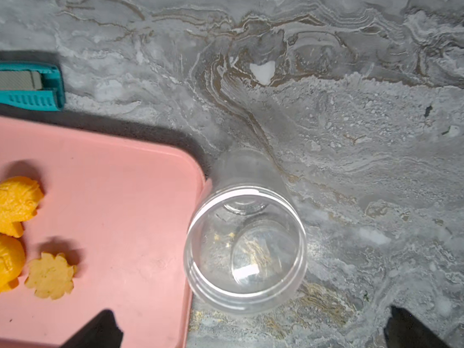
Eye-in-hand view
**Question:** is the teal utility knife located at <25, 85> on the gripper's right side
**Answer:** nope

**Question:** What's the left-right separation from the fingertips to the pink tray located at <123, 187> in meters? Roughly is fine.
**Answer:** left by 0.12

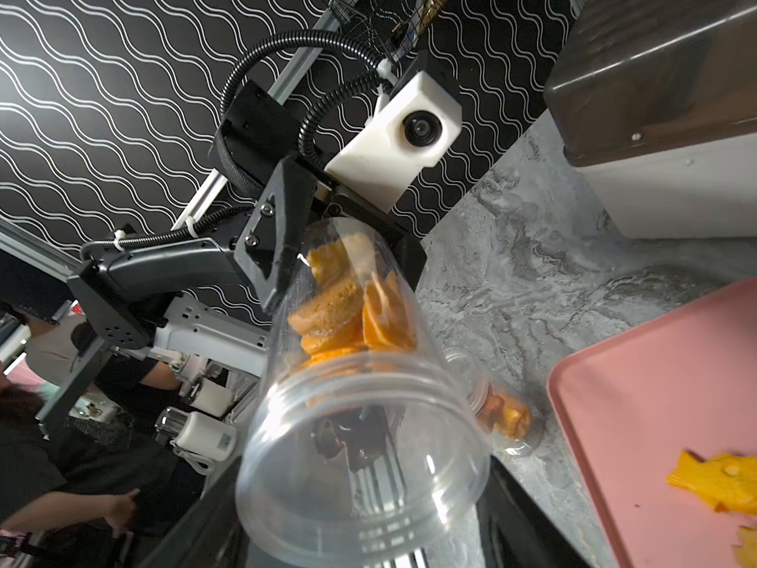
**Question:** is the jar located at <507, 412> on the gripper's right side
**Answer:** yep

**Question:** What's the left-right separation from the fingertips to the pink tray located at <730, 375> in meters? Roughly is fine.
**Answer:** right by 0.30

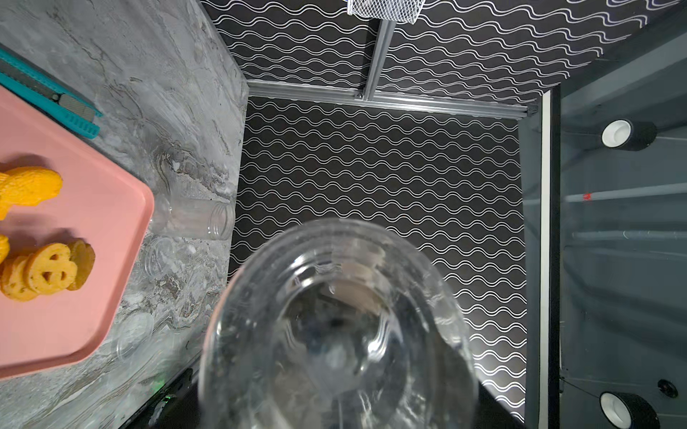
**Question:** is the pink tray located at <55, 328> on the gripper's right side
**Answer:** nope

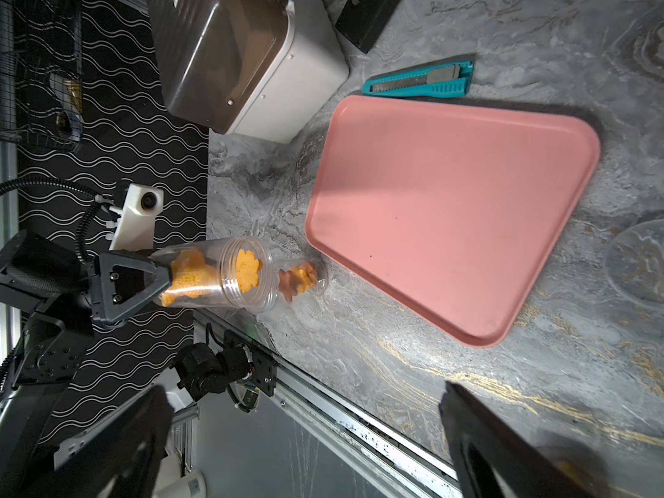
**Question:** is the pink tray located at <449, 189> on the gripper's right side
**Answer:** yep

